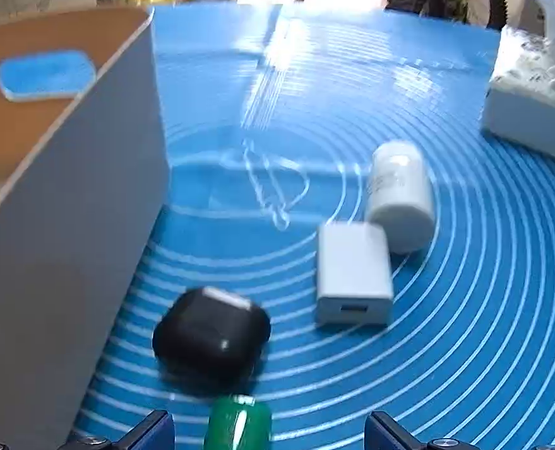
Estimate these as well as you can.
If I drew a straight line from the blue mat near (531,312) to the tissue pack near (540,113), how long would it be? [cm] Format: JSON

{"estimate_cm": 16.7}

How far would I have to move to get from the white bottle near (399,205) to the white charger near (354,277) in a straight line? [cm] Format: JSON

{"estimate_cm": 4.7}

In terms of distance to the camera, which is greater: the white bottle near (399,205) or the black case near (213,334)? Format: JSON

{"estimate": "white bottle"}

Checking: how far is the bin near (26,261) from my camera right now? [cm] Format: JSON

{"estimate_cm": 14.1}

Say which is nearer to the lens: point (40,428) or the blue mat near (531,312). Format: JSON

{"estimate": "point (40,428)"}

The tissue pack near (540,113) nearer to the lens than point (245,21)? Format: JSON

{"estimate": true}

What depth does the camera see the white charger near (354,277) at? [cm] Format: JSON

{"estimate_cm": 22.3}

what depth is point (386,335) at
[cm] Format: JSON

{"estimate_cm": 22.6}

